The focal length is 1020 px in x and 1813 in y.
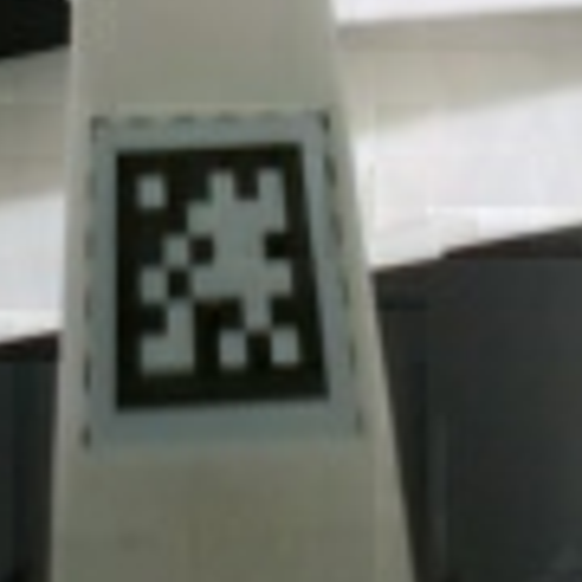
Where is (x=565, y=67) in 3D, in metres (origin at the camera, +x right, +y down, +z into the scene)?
(0.054, -0.025, 0.209)

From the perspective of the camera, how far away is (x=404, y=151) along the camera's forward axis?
211 mm

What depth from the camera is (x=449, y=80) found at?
0.676 feet

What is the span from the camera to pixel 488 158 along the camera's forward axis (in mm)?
215

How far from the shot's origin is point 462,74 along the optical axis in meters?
0.206

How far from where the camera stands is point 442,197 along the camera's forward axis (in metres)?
0.217

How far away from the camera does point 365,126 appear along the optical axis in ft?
0.681

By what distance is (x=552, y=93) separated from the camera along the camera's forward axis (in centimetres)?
21.1

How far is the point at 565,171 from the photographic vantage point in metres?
0.219

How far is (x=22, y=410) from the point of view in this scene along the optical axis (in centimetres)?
26.0

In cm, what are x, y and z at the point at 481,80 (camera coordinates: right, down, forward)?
(3.8, -2.4, 20.7)

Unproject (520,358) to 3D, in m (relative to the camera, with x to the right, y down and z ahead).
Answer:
(0.059, 0.010, 0.277)
